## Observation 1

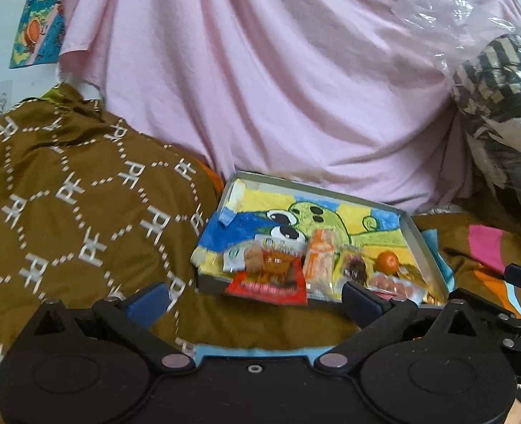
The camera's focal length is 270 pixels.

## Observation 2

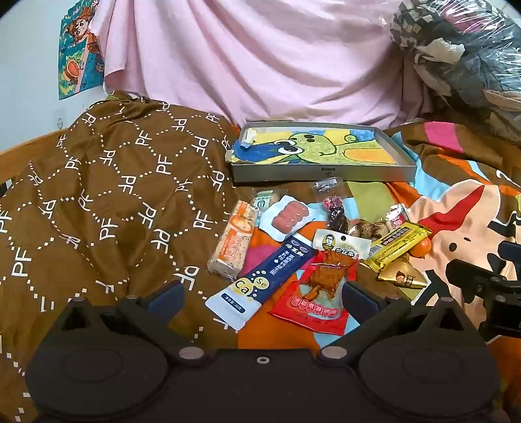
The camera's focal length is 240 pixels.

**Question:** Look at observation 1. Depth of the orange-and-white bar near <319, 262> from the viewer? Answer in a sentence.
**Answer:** The camera's distance to the orange-and-white bar near <319, 262> comes out to 30.7 centimetres.

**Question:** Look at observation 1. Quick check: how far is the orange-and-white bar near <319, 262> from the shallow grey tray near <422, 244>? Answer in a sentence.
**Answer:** Measured in 3D, the distance from the orange-and-white bar near <319, 262> to the shallow grey tray near <422, 244> is 24.0 centimetres.

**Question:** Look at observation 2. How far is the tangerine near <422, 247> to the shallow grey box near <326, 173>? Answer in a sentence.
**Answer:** The tangerine near <422, 247> and the shallow grey box near <326, 173> are 20.4 centimetres apart.

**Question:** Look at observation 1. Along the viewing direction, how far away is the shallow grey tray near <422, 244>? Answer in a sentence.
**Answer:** Seen from the camera, the shallow grey tray near <422, 244> lies at a depth of 41.1 centimetres.

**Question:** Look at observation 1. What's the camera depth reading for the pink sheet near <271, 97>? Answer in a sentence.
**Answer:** The camera sees the pink sheet near <271, 97> at a depth of 45.1 centimetres.

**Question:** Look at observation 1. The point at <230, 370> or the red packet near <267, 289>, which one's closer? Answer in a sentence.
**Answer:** Of the two, the red packet near <267, 289> and the point at <230, 370>, the one nearest the camera is the point at <230, 370>.

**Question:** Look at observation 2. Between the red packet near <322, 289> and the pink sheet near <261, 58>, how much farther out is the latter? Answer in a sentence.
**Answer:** Relative to the camera, the pink sheet near <261, 58> is deeper than the red packet near <322, 289> by 25.8 centimetres.

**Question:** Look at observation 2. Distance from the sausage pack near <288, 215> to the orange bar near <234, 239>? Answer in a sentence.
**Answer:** Taking depth into account, the orange bar near <234, 239> and the sausage pack near <288, 215> are 9.9 centimetres apart.

